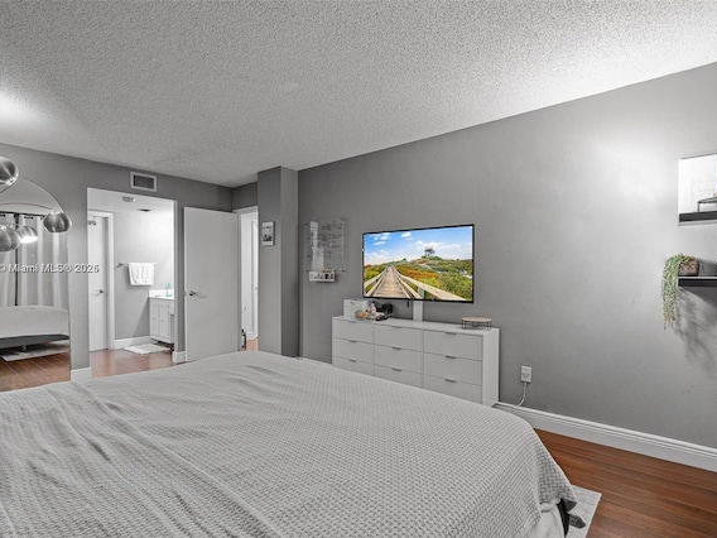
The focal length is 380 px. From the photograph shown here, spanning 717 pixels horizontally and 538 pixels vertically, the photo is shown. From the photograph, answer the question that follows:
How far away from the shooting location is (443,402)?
1649mm

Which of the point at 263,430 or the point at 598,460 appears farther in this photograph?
the point at 598,460

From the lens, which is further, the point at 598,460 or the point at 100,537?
the point at 598,460

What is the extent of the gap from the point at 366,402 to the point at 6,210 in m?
4.07

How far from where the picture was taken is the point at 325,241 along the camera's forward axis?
15.0 feet

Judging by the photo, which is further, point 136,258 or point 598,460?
point 136,258

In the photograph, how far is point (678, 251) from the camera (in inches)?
101

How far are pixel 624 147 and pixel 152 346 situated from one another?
6567mm

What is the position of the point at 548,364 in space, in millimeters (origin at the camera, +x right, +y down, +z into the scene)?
(1480, 746, 3067)

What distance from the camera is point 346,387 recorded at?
1.84 m

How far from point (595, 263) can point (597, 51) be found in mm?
1393

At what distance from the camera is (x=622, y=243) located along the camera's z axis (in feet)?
9.06

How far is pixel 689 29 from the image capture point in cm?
211

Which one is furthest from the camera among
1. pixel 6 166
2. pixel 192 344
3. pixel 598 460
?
pixel 192 344

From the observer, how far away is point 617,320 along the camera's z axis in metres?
2.78

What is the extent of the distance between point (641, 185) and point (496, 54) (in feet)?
4.50

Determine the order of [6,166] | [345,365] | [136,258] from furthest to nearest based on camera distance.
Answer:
[136,258]
[345,365]
[6,166]

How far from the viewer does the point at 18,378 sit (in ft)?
11.7

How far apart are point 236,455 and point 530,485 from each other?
96 centimetres

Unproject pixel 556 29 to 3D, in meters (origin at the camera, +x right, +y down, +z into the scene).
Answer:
(1.04, -1.27, 2.08)

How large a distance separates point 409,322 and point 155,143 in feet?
9.93

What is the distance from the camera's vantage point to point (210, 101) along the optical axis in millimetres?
2820

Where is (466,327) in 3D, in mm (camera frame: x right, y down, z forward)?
(910, 499, 3298)
